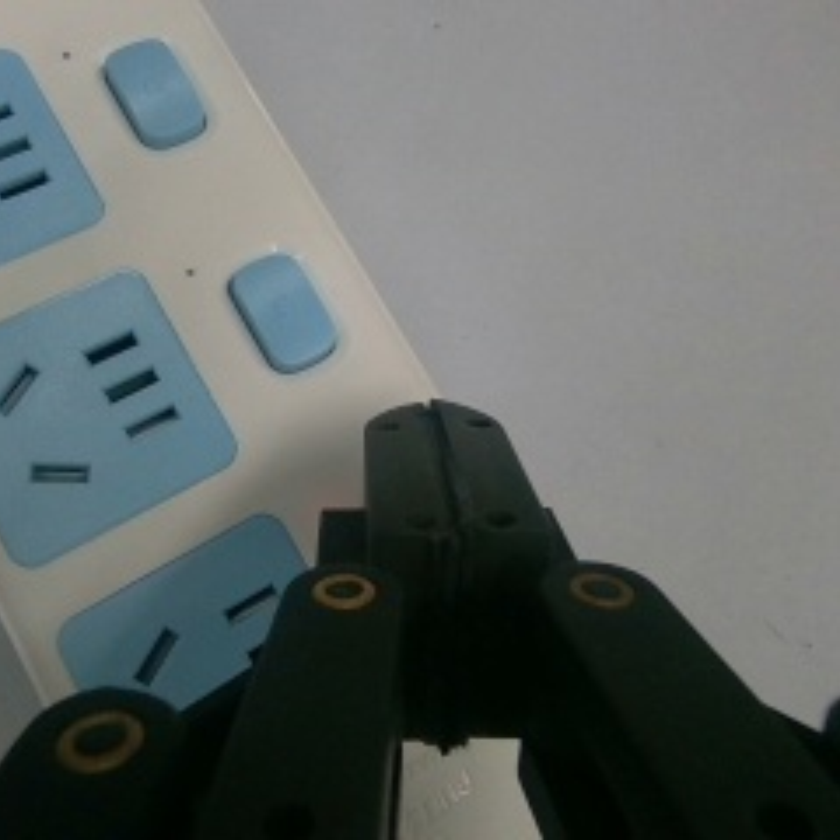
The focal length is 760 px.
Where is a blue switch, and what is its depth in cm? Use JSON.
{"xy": [148, 78], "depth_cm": 12.0}
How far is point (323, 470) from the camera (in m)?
0.11
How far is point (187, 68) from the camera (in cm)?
12.4
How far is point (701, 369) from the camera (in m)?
0.16
